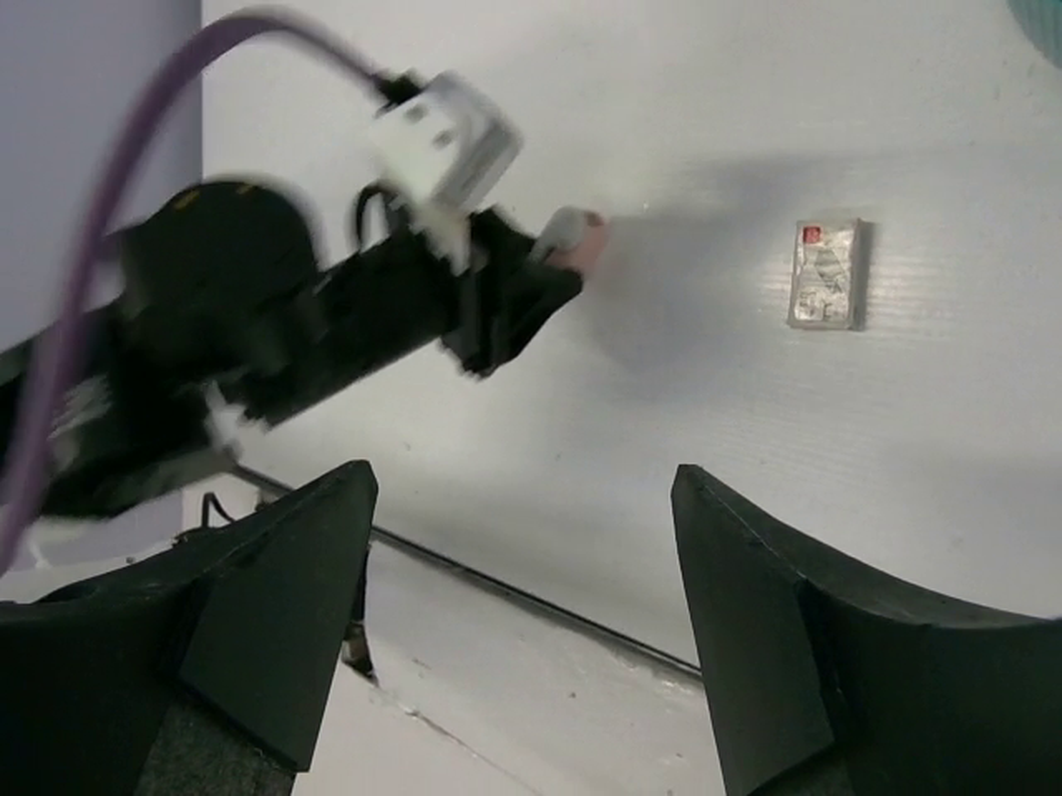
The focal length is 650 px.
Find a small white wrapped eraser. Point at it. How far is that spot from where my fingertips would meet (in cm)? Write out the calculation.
Where the fingertips would meet: pixel (519, 477), depth ~ 14.9 cm
Small white wrapped eraser: pixel (825, 276), depth ~ 32.3 cm
Ahead = object depth - fingertip depth = 32.3 - 14.9 = 17.4 cm
Right of the fingertips ~ 14.5 cm
Down from the fingertips ~ -7.8 cm
Distance = sqrt(ahead**2 + right**2 + down**2) = sqrt(17.4**2 + 14.5**2 + (-7.8)**2) = 24.0 cm
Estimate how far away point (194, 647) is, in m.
0.076
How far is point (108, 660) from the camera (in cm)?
6.1
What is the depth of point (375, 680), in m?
0.622
